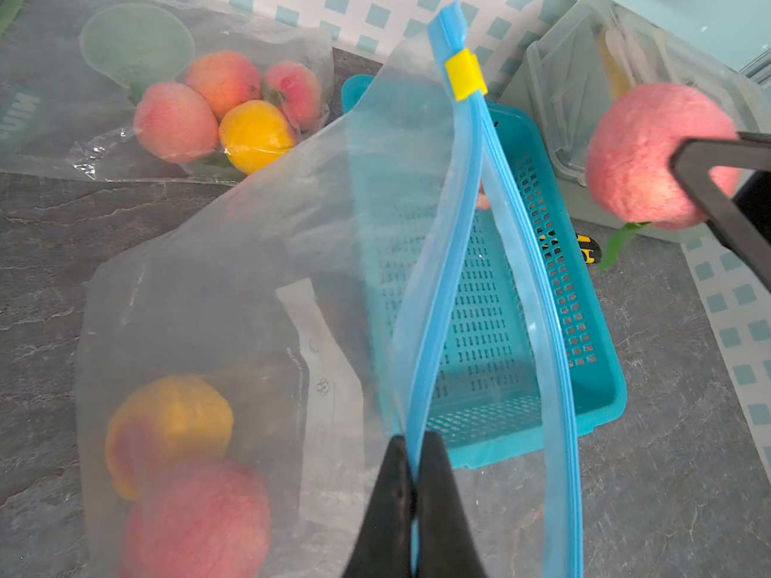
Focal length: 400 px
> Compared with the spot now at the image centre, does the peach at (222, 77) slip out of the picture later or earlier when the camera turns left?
later
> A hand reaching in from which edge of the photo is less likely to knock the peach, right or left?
right
